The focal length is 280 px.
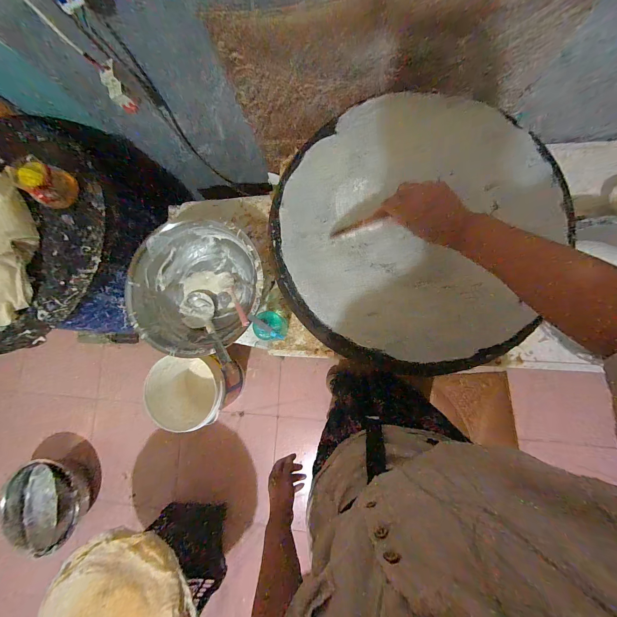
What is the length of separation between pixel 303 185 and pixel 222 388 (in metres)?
0.857

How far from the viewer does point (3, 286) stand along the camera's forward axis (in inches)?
25.29

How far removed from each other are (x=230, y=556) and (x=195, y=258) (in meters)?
1.346

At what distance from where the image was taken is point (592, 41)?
0.588 m

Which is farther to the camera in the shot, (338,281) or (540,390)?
(540,390)

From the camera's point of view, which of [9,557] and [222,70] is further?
[9,557]

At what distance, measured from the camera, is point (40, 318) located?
0.705 meters

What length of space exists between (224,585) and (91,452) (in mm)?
944

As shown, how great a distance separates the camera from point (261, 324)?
26.83 inches

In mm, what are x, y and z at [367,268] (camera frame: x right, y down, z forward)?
(111, -75, 516)

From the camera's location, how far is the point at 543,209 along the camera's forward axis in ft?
1.651

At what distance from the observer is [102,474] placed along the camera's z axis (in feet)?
4.872

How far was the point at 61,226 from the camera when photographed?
67.9cm

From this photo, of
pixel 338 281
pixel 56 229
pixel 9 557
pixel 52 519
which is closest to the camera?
pixel 338 281

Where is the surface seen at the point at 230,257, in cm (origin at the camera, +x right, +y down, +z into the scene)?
(-25.3, -16.5, 89.7)

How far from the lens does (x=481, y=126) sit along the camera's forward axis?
1.720 feet

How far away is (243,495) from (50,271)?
1254 millimetres

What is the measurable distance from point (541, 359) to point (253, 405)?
1180mm

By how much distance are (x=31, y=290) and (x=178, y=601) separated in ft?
3.282

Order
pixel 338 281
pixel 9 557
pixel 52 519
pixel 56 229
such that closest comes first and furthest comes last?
pixel 338 281
pixel 56 229
pixel 9 557
pixel 52 519

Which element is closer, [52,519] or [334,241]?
[334,241]

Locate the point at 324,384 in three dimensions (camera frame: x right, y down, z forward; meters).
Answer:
(0.081, 0.386, 1.392)

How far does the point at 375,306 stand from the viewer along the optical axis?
521 mm
